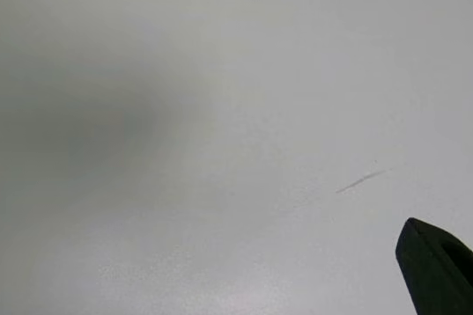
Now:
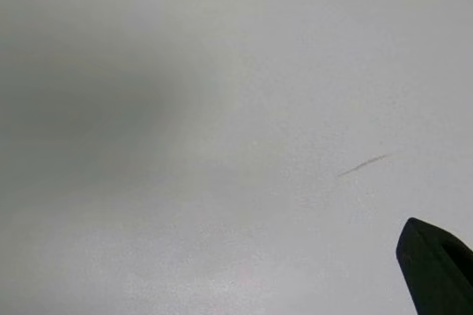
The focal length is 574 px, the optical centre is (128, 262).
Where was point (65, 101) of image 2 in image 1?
[74, 130]
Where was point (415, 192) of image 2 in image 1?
[413, 204]
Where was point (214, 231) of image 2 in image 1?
[219, 248]
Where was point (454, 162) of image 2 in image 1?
[450, 175]
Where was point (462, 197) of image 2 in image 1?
[461, 208]
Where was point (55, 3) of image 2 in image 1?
[62, 40]
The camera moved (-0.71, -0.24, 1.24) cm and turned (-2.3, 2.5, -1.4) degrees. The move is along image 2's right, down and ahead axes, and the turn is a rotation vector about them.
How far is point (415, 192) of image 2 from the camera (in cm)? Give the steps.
In image 1: (413, 204)
Lens distortion: small
Corrected for the turn = (413, 204) rotated by (2.3, -2.5, 1.4) degrees = (385, 189)
Disparity in x = 385 - 415 = -30 px
Pixels from centre = 385 - 128 = 257 px
Depth = (focal length * move right - pixels from centre * move ahead) / disparity = (574 * (-0.71) - 257 * 1.24) / (-30) = (-407.54 - 318.68) / (-30) = -726.22 / (-30) = 24.2 cm
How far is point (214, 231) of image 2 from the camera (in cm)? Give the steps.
In image 1: (219, 248)
Lens distortion: small
Corrected for the turn = (219, 248) rotated by (2.3, -2.5, 1.4) degrees = (194, 227)
Disparity in x = 194 - 214 = -20 px
Pixels from centre = 194 - 128 = 66 px
Depth = (focal length * move right - pixels from centre * move ahead) / disparity = (574 * (-0.71) - 66 * 1.24) / (-20) = (-407.54 - 81.84) / (-20) = -489.38 / (-20) = 24.5 cm
